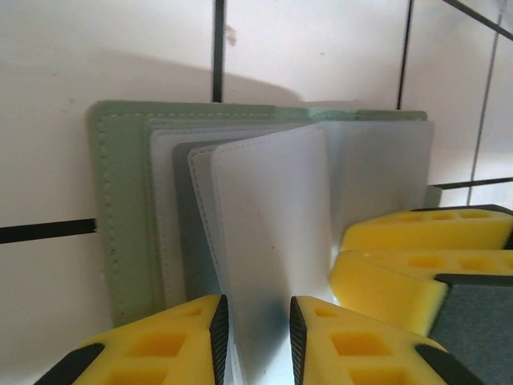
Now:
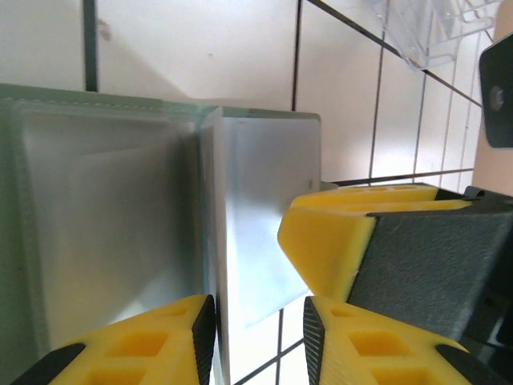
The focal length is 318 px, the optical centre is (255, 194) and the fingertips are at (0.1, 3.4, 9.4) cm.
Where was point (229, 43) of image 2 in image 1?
[341, 40]
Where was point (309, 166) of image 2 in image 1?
[416, 170]
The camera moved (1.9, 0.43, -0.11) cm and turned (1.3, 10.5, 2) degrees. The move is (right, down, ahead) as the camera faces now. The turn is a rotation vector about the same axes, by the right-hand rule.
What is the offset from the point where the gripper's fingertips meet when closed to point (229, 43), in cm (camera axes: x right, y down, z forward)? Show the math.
Same point in image 1: (341, 40)
Lens distortion: small
Without the rotation = (341, 40) rotated by (-1.3, -10.5, -2) degrees = (275, 51)
Shift in x = 275 - 229 = 46 px
Pixels from centre = 275 - 255 = 20 px
Depth = (focal length * move right - pixels from centre * move ahead) / shift = (318 * 1.9 - 20 * (-0.11)) / 46 = (604.2 - (-2.2)) / 46 = 606.4 / 46 = 13.2 cm
Right of the camera = (x - centre x) * depth / focal length = (229 - 255) * 13.2 / 318 = -1.1 cm
Down from the camera = (y - centre y) * depth / focal length = (43 - 194) * 13.2 / 318 = -6.3 cm
From the fingertips = (right, down, depth) - fingertips = (-1.1, -6.3, 13.2) - (0.1, 3.4, 9.4) = (-1.2, -9.7, 3.8) cm
If I closed now, would that point be between the fingertips? no
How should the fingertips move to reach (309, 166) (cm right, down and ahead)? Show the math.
Same point in image 1: (416, 170)
Lens distortion: small
Without the rotation = (416, 170) rotated by (-1.3, -10.5, -2) degrees = (347, 174)
Shift in x = 347 - 309 = 38 px
Pixels from centre = 347 - 255 = 92 px
Depth = (focal length * move right - pixels from centre * move ahead) / shift = (318 * 1.9 - 92 * (-0.11)) / 38 = (604.2 - (-10.12)) / 38 = 614.32 / 38 = 16.2 cm
Right of the camera = (x - centre x) * depth / focal length = (309 - 255) * 16.2 / 318 = 2.8 cm
Down from the camera = (y - centre y) * depth / focal length = (166 - 194) * 16.2 / 318 = -1.4 cm
From the fingertips = (right, down, depth) - fingertips = (2.8, -1.4, 16.2) - (0.1, 3.4, 9.4) = (2.7, -4.8, 6.8) cm
If I closed now, would that point be between the fingertips? no
